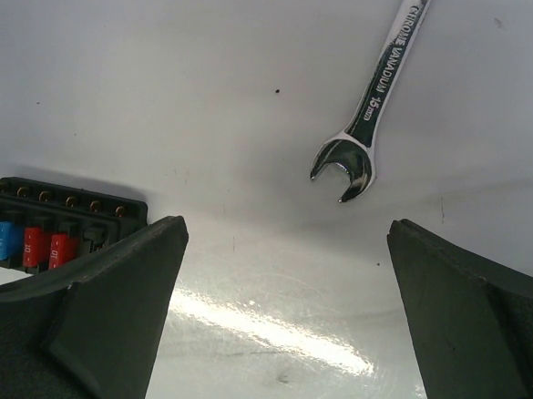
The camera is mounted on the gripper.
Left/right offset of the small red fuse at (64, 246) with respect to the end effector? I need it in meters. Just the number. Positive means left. +0.113
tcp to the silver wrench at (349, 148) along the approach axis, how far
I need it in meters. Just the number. 0.046
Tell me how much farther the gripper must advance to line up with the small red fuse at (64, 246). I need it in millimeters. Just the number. 10
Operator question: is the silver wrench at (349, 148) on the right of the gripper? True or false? true
